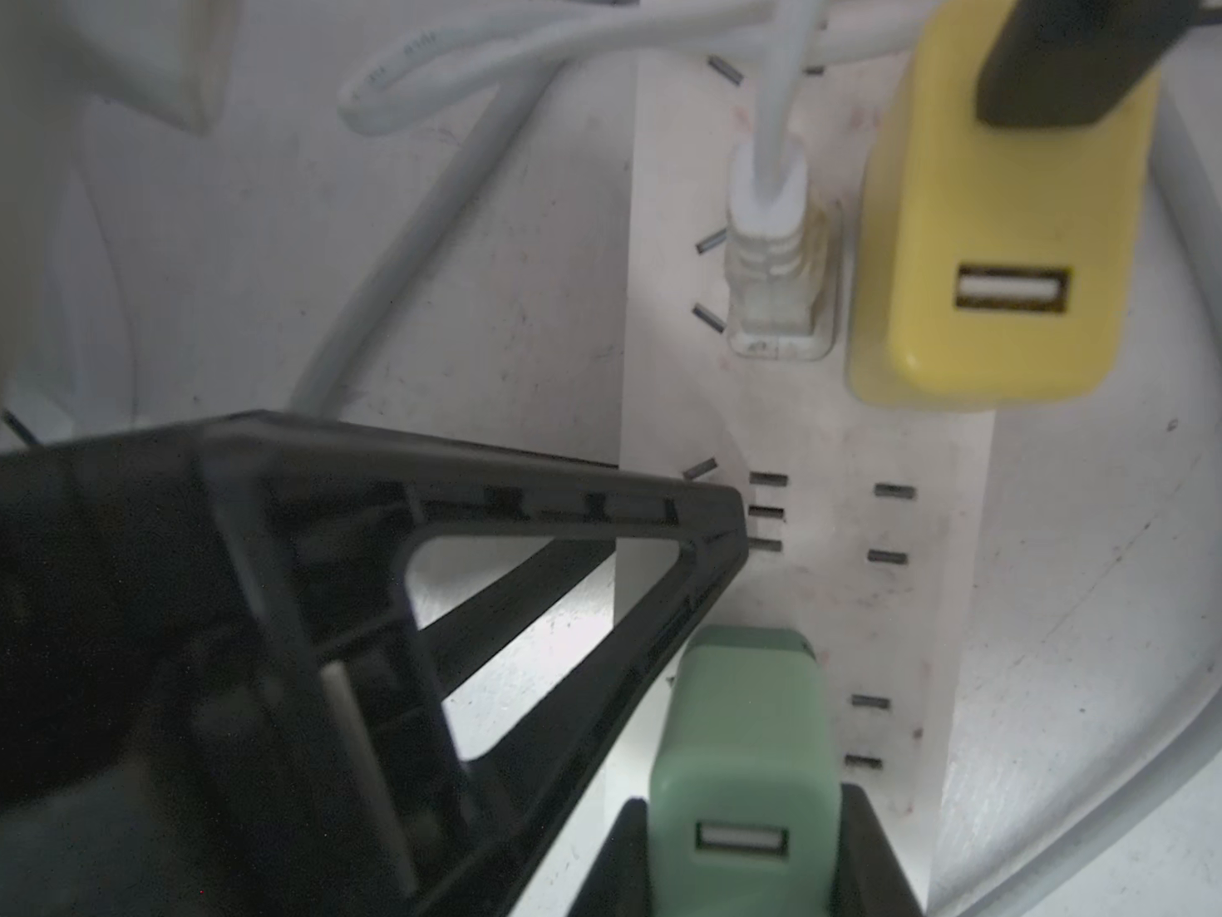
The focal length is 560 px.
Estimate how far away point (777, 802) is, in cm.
7.1
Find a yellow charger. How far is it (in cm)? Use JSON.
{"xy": [997, 212], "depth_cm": 6.2}
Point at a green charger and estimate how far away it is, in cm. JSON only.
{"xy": [747, 770], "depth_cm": 7.1}
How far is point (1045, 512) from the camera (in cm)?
13.2
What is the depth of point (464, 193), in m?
0.135
